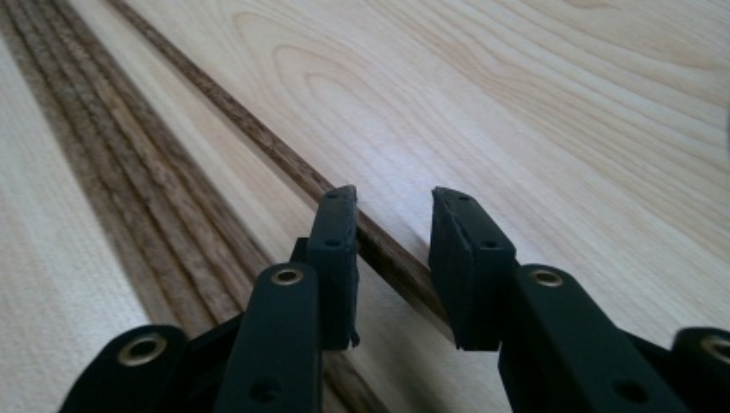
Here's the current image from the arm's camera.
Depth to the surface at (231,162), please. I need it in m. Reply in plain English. The distance from the camera to the surface at (231,162) is 0.13m.
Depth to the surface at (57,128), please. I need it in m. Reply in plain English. The distance from the camera to the surface at (57,128) is 0.13m.
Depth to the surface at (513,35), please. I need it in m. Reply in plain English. The distance from the camera to the surface at (513,35) is 0.16m.
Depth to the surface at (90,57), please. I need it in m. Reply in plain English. The distance from the camera to the surface at (90,57) is 0.15m.
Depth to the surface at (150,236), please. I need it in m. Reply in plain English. The distance from the camera to the surface at (150,236) is 0.11m.
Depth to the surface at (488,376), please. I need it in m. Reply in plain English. The distance from the camera to the surface at (488,376) is 0.10m.
